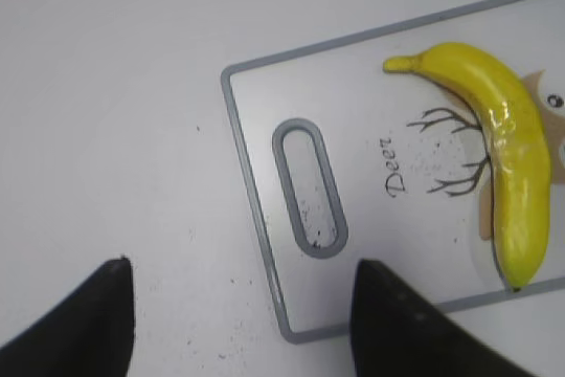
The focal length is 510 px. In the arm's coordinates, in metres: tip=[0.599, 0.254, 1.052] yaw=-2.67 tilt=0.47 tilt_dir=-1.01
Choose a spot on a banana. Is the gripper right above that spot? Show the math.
Banana: at (505, 109)
Going straight down, the gripper lands at: (253, 244)
Error right in the image ≈ 0.173 m
Error up in the image ≈ 0.096 m
Image right, in the arm's axes = (cos(yaw), sin(yaw)) = (cos(-2.67), sin(-2.67)) = (-0.891, -0.454)
Image up, in the arm's axes = (-sin(yaw), cos(yaw)) = (0.454, -0.891)
Move = error right · image right + error up · image up = 0.173 · (-0.891, -0.454) + 0.096 · (0.454, -0.891) = (-0.111, -0.164) m
New position = tip + move = (0.599, 0.254) + (-0.111, -0.164) = (0.488, 0.090) m
Distance to move = √((-0.111)² + (-0.164)²) = 0.198 m
Lined up (within 0.02 m)? 0.198 ≥ 0.02, so no
